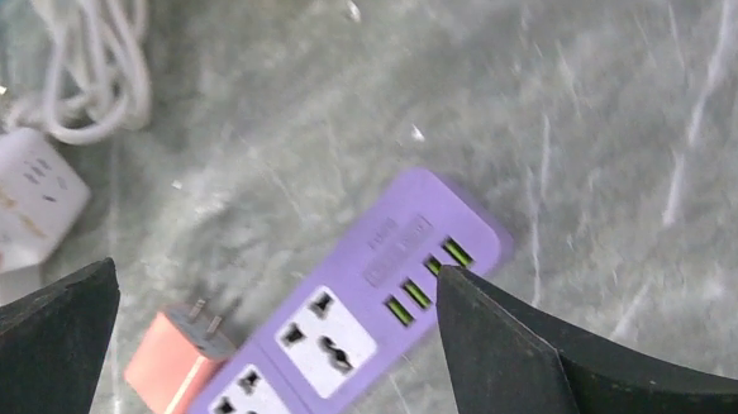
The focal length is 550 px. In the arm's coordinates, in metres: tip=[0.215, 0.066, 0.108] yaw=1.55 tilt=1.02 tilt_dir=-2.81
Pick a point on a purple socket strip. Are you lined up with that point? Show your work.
Purple socket strip: at (353, 317)
Where the gripper would land if lowered straight down: (377, 265)
Offset right in the image ≈ -0.011 m
Offset up in the image ≈ -0.021 m
Image right, in the arm's axes = (cos(yaw), sin(yaw)) = (cos(1.55), sin(1.55)) = (0.021, 1.000)
Image up, in the arm's axes = (-sin(yaw), cos(yaw)) = (-1.000, 0.021)
Move = offset right · image right + offset up · image up = -0.011 · (0.021, 1.000) + (-0.021) · (-1.000, 0.021) = (0.021, -0.011) m
Goal = tip + move = (0.215, 0.066) + (0.021, -0.011) = (0.236, 0.055) m
Distance to move = √(0.021² + (-0.011)²) = 0.024 m
Lined up (within 0.02 m)? 0.024 ≥ 0.02, so no
